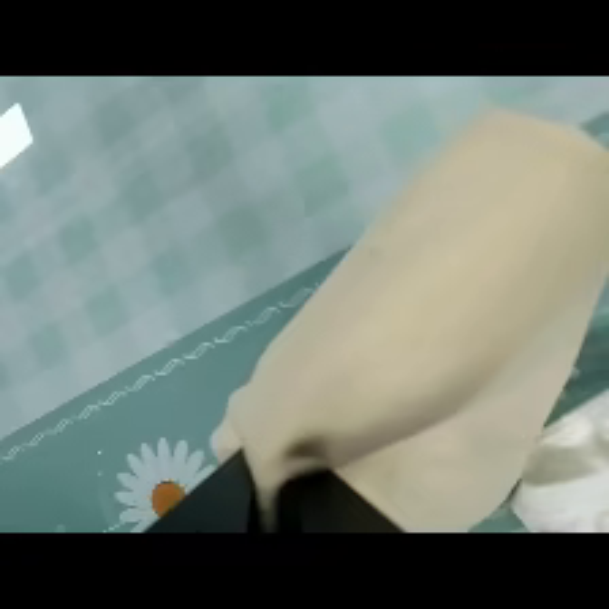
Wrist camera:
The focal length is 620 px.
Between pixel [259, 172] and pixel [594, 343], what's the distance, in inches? About 11.8 inches apart.
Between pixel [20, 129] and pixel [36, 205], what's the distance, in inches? About 3.1 inches apart.
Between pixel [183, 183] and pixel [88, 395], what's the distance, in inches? About 9.0 inches apart.
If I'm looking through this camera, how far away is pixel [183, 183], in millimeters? Its depth is about 575 millimeters.
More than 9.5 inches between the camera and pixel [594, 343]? yes
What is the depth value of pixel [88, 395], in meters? Maybe 0.620 meters.
